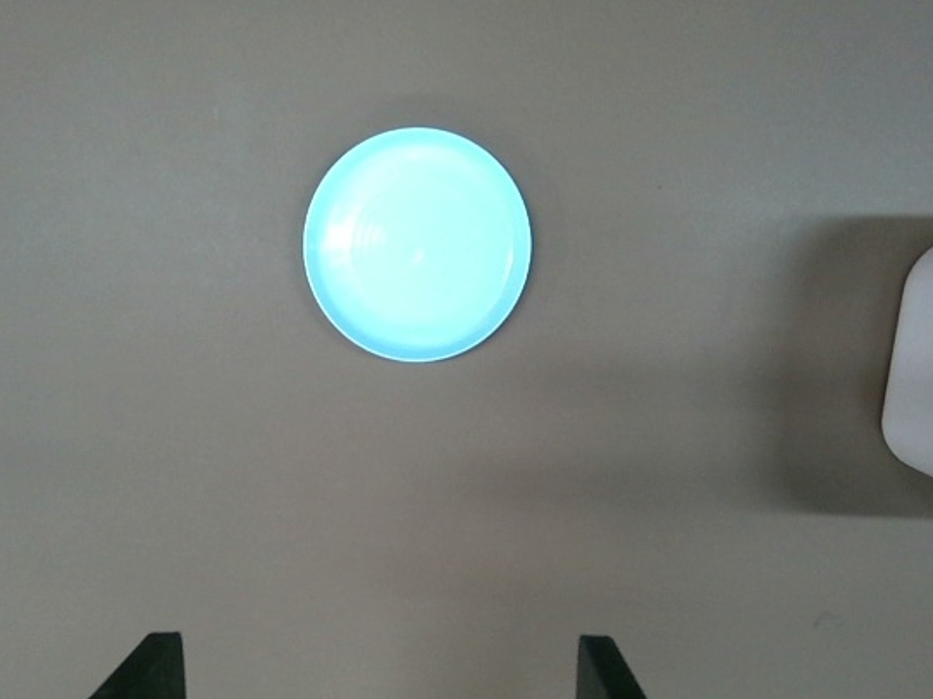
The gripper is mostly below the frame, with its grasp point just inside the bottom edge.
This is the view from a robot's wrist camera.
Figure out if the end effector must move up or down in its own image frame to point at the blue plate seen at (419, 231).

Up.

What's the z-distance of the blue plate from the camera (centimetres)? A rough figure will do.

Roughly 55 cm.

